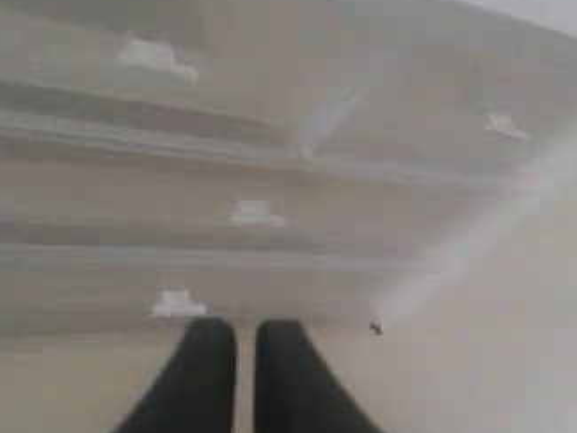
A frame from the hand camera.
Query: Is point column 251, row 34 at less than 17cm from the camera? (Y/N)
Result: N
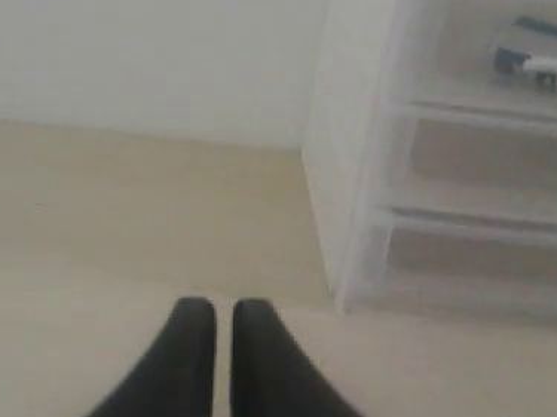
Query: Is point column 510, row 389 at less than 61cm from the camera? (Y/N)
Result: Y
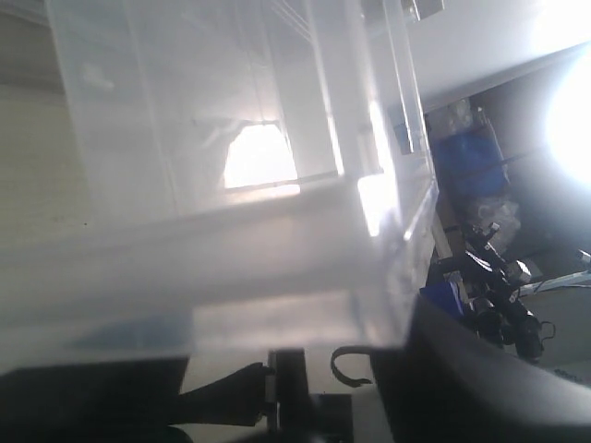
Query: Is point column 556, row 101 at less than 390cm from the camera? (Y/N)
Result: Y
